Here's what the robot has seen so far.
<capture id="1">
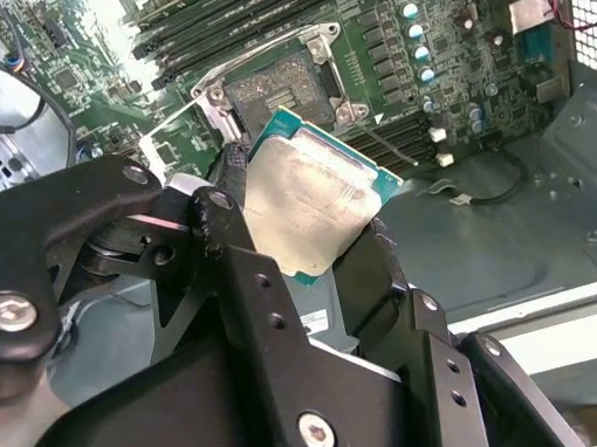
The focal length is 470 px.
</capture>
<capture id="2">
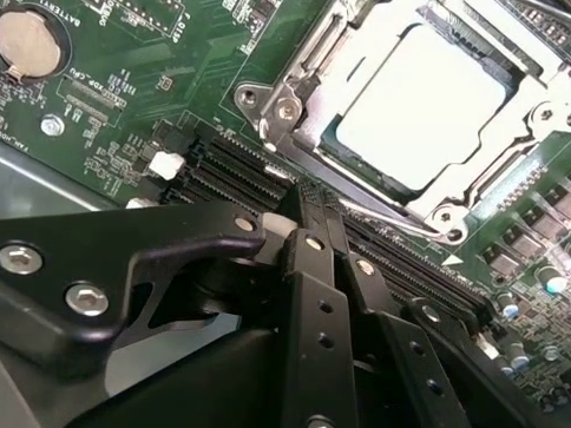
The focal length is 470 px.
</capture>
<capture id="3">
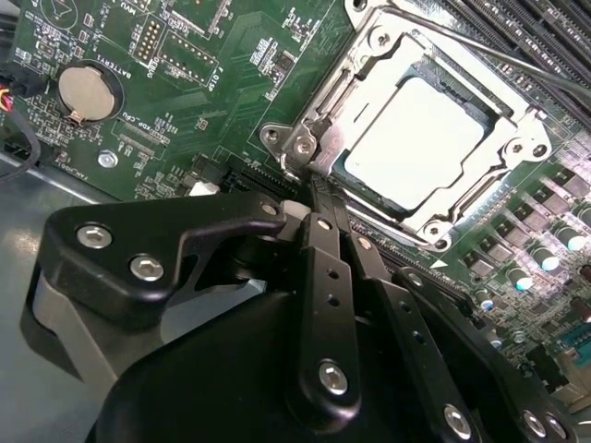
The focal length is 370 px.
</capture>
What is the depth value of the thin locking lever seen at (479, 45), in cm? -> I'd estimate 12.7 centimetres.
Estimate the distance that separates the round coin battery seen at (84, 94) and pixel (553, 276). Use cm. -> Straight line: 22.5 centimetres.
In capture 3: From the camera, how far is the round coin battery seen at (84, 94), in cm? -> Estimated at 13.3 centimetres.
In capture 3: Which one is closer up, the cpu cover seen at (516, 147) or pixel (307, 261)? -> Pixel (307, 261) sits closer.
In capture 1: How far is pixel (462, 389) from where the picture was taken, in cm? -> Somewhere near 9.0 centimetres.
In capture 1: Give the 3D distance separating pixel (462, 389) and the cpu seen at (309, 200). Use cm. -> Just about 7.2 centimetres.
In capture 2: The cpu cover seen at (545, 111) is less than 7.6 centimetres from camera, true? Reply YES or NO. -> NO.
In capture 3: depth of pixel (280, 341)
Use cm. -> Maybe 7.3 centimetres.
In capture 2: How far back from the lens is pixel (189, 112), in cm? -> Pixel (189, 112) sits about 16.0 centimetres away.
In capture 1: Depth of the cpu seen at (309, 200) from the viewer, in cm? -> It's 14.4 centimetres away.
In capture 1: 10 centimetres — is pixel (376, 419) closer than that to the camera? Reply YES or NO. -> YES.
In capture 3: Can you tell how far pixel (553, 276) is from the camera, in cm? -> Around 18.1 centimetres.
